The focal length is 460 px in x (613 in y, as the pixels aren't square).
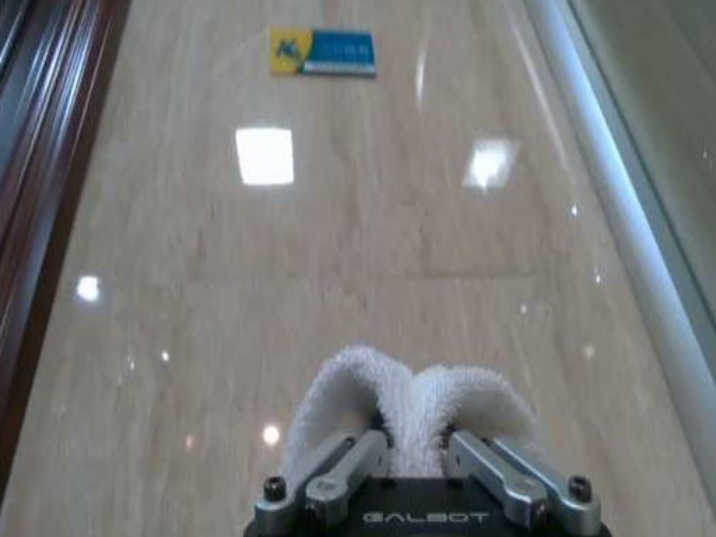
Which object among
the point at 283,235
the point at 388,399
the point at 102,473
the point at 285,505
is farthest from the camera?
the point at 283,235

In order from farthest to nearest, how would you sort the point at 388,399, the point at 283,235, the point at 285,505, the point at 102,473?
the point at 283,235, the point at 102,473, the point at 388,399, the point at 285,505

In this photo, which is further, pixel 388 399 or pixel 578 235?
pixel 578 235

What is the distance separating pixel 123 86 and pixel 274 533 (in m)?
0.543

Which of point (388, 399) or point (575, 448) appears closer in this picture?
point (388, 399)

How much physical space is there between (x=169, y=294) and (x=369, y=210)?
0.209m

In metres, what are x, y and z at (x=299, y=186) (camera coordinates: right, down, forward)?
(-0.062, -0.067, 0.504)

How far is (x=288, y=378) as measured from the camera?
40.4cm

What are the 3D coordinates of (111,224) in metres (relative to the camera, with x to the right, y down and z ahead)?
(-0.243, -0.033, 0.465)

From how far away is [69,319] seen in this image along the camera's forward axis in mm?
419

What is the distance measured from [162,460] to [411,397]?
10.33 inches

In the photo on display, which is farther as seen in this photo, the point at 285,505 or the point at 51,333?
the point at 51,333

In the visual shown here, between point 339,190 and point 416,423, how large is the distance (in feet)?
1.135

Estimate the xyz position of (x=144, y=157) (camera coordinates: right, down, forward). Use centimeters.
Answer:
(-23.0, -9.0, 50.8)

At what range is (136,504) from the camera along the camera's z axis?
1.160 feet

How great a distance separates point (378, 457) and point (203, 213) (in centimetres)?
36.8

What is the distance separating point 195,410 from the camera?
1.270ft

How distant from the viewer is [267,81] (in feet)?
1.893

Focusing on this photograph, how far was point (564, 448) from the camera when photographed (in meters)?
0.392

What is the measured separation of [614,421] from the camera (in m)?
0.408

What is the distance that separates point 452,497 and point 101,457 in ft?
1.072

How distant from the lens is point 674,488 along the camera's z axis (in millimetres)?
381

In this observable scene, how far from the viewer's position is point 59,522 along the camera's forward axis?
13.63 inches
